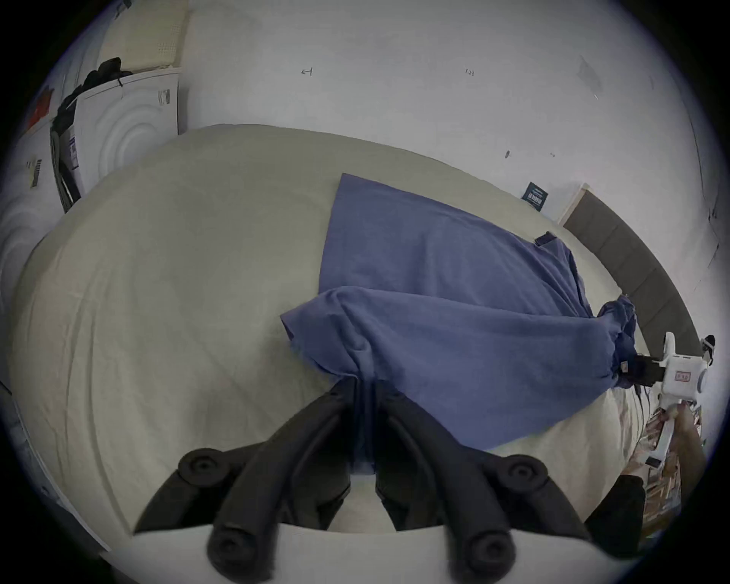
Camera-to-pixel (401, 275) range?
22.0 centimetres.
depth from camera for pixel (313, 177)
33.7 centimetres.
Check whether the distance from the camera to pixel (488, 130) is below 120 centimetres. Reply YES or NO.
YES.
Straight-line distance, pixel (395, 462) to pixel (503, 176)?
123.7 centimetres.
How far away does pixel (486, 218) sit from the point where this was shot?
42.8 centimetres.
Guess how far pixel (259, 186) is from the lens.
28.1 centimetres.
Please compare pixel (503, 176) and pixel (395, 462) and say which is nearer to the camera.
Pixel (395, 462).
